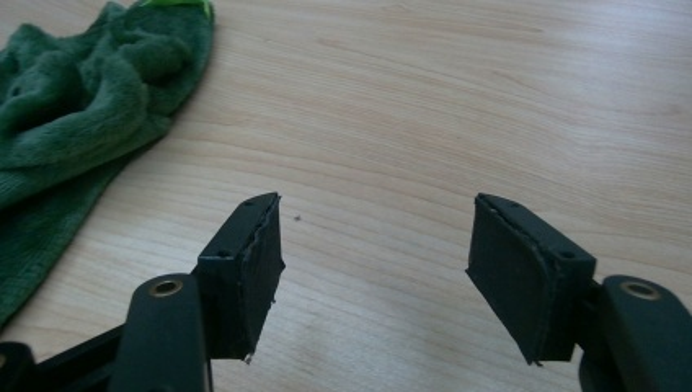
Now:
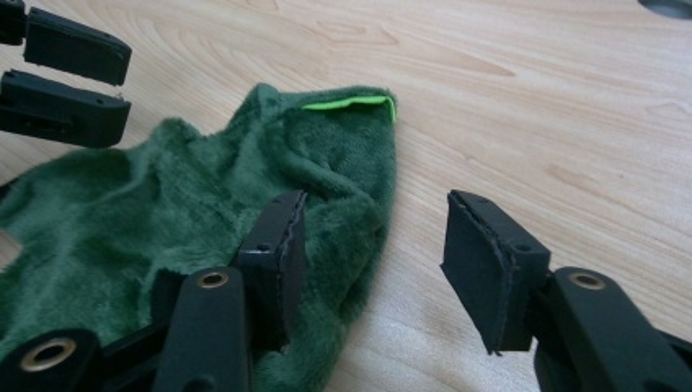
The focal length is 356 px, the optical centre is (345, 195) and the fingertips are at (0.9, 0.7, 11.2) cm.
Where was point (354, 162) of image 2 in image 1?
[176, 35]
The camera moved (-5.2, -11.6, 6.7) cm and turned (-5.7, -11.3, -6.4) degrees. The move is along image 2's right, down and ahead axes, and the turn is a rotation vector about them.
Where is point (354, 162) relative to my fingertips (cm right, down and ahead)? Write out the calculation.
Match in image 1: (176, 35)
Lens distortion: small
With the camera's turn undone = (176, 35) rotated by (5.7, 11.3, 6.4) degrees = (269, -11)
Disparity in y = -11 − 162 = -173 px
Pixels from centre = -11 − 195 = -206 px
Depth = (focal length × move down − pixels from centre × move ahead) / disparity = (356 × (-11.6) − (-206) × 6.7) / (-173) = (-4129.6 − (-1380.2)) / (-173) = -2749.4 / (-173) = 15.9 cm
Right of the camera = (x − centre x) × depth / focal length = (354 − 345) × 15.9 / 356 = 0.4 cm
Down from the camera = (y − centre y) × depth / focal length = (162 − 195) × 15.9 / 356 = -1.5 cm
Offset = (right, down, depth) − fingertips = (0.4, -1.5, 15.9) − (0.9, 0.7, 11.2) = (-0.5, -2.2, 4.7) cm
Would the fingertips close on that exact spot? no
